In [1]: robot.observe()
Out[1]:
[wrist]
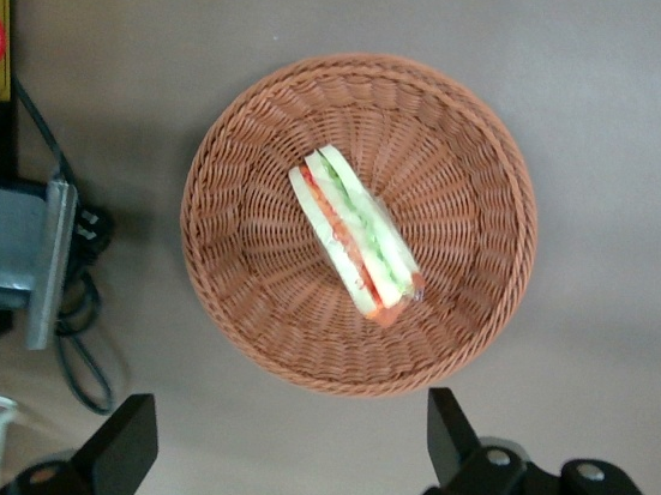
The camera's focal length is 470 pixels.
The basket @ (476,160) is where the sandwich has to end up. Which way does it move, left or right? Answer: Right
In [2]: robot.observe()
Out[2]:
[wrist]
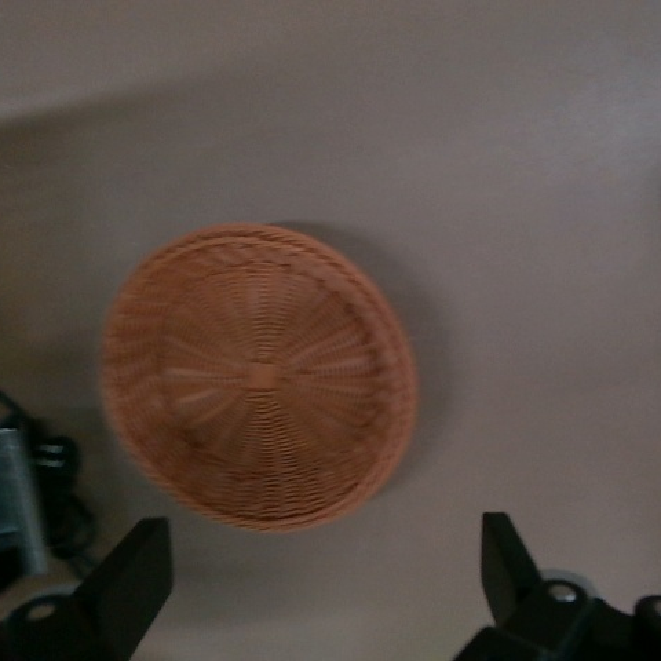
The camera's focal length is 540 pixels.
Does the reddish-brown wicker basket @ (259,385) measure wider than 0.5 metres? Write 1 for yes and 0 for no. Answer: 0
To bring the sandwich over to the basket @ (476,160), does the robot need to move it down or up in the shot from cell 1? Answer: Up
